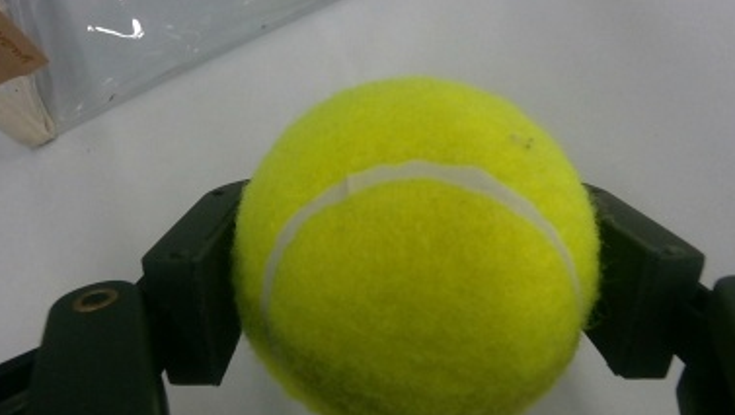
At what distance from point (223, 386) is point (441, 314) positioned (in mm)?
102

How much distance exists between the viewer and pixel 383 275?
0.206 feet

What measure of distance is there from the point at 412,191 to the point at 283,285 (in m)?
0.03

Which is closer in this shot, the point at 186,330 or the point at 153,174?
the point at 186,330

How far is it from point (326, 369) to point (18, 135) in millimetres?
158

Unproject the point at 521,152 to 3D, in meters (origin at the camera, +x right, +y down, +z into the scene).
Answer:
(0.025, -0.009, 0.069)

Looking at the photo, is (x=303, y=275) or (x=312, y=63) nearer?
(x=303, y=275)

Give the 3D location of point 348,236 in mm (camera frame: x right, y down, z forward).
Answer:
(-3, 4, 64)

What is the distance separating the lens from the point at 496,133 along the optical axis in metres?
0.07

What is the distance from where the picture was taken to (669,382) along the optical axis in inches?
4.66

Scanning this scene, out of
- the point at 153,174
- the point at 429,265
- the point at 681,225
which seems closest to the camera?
the point at 429,265

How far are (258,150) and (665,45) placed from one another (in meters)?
0.14

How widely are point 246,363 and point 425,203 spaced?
0.328 feet

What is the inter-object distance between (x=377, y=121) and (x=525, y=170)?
0.083 ft

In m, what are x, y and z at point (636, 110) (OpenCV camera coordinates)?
(0.088, -0.032, 0.138)

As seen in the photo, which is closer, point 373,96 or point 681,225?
point 373,96

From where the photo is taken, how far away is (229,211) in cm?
8.9

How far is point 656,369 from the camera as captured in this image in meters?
0.08

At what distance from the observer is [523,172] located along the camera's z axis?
0.221 ft

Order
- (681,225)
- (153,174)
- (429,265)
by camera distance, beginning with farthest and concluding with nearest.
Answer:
(153,174)
(681,225)
(429,265)

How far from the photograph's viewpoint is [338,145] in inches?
2.73

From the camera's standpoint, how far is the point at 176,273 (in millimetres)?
71

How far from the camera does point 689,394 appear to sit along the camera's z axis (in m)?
0.07
